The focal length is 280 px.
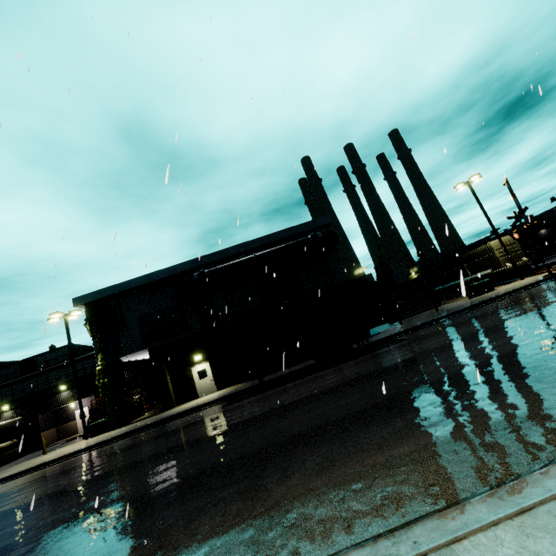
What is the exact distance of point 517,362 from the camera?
6.38 metres

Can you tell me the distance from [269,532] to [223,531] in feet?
2.77

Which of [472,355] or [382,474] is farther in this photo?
[472,355]

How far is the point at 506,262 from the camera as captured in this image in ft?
84.8

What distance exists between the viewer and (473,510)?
2471 mm

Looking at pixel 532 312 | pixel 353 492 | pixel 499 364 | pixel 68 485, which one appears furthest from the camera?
pixel 532 312

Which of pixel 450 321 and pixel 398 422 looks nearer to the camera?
pixel 398 422

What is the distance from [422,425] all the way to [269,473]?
297 cm

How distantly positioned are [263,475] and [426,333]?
13.2 metres

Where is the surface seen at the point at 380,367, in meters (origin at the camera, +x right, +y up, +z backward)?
(4.07, -3.55, -11.08)

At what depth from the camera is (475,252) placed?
28344mm

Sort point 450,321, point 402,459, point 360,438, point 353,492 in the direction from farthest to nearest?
point 450,321, point 360,438, point 402,459, point 353,492

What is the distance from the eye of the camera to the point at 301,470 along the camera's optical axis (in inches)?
196

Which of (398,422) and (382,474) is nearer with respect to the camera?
(382,474)

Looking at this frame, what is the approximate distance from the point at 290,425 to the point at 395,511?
16.0 feet

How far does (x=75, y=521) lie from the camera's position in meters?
6.36

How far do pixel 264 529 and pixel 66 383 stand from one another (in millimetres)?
36147

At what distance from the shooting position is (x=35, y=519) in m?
7.49

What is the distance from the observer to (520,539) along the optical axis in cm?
209

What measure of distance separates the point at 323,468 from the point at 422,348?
8.70 meters

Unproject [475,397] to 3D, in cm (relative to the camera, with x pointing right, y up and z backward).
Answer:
(382, -231, -538)

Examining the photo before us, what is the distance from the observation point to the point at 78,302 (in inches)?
873

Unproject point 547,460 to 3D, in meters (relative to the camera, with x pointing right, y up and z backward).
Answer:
(3.05, -2.07, -3.14)
